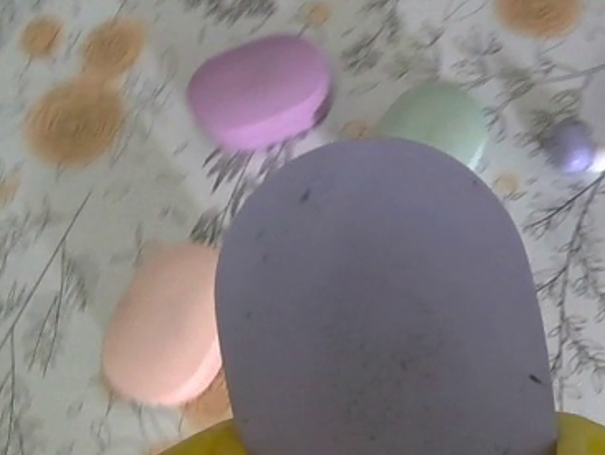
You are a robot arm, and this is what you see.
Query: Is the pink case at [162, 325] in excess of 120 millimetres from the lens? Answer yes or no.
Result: Yes.
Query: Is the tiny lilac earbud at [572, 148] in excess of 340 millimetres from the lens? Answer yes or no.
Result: No.
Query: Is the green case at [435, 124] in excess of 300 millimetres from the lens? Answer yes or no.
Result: No.
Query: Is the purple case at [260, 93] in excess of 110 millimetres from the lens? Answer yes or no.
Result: Yes.
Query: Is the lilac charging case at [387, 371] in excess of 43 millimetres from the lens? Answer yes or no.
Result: Yes.
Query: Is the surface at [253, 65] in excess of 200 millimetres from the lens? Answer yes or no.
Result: Yes.
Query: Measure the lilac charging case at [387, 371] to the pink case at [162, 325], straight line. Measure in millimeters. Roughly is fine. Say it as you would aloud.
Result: One hundred seventy-one millimetres.
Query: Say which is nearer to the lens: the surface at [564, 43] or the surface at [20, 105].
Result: The surface at [564, 43].
